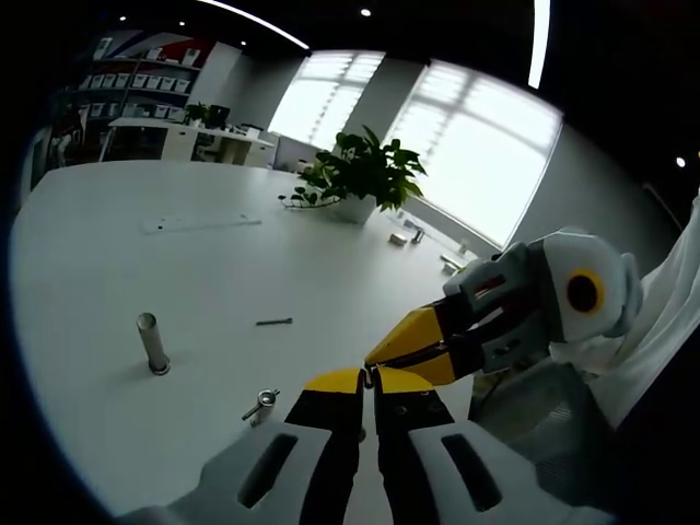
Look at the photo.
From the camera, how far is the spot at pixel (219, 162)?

9.7 feet.

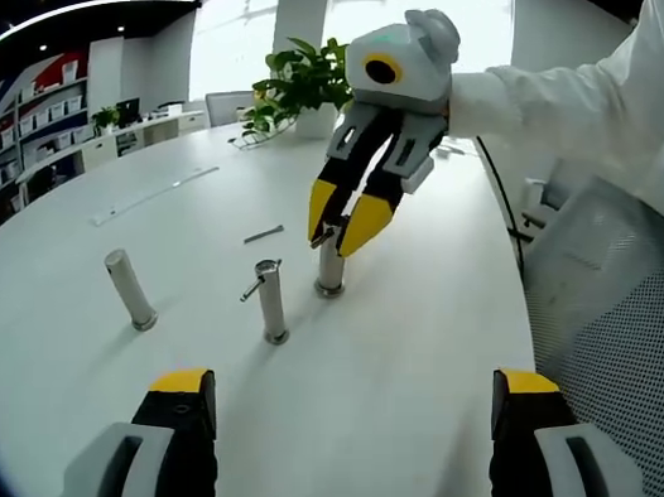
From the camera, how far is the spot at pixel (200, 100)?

10.5 feet.

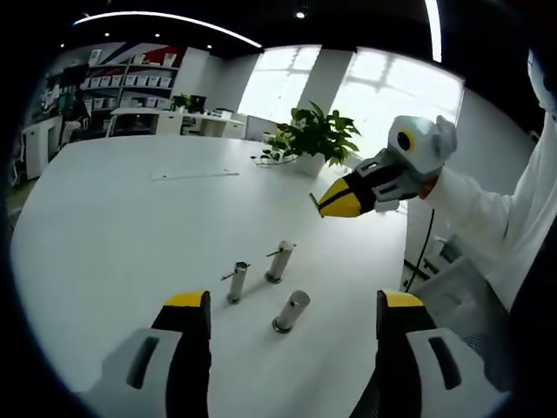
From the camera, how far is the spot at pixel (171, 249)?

0.8 feet.

